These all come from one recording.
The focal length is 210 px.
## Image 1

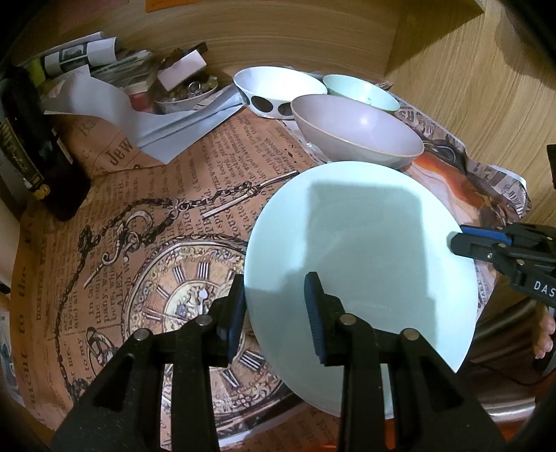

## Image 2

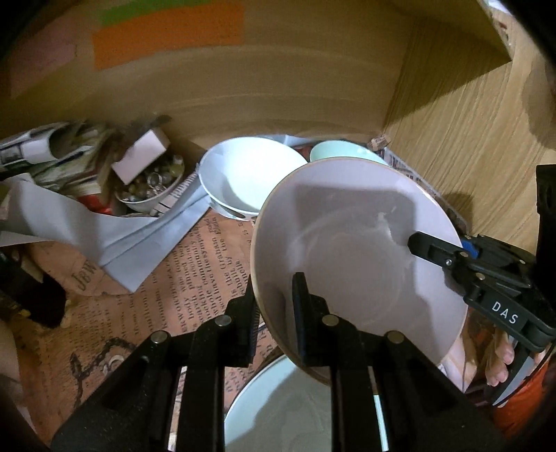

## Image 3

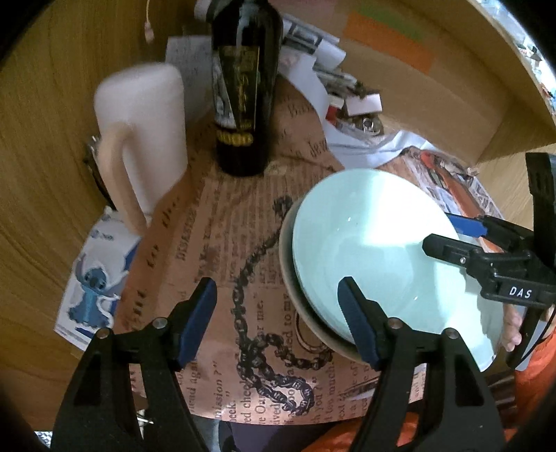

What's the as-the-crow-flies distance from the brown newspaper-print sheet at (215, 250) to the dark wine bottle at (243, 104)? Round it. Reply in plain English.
0.15 m
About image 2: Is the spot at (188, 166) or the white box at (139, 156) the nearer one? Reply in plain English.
It's the white box at (139, 156).
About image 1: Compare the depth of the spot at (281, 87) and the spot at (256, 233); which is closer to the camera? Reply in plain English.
The spot at (256, 233), it seems.
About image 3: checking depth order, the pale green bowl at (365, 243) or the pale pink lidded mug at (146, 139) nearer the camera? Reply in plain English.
The pale pink lidded mug, I think.
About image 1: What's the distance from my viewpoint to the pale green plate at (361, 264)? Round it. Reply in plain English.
Estimated at 0.14 m.
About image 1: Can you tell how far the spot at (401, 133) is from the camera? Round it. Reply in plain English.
0.23 m.
